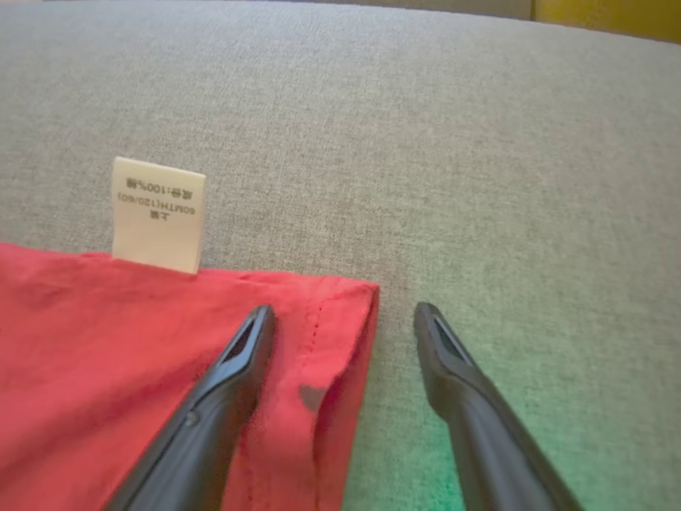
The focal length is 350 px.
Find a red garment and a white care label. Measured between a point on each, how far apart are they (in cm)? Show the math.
Red garment: pixel (51, 348), depth ≈ 10.9 cm
White care label: pixel (158, 192), depth ≈ 10.7 cm
Gap in the image plane ≈ 6.0 cm
Depth gap = 10.9 - 10.7 = 0.2 cm
Distance = sqrt(gap in the image plane^2 + depth gap^2) = sqrt(6.0^2 + 0.2^2) = 6.0 cm
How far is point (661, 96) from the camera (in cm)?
17.2
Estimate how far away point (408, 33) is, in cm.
18.9
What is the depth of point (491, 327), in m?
0.116
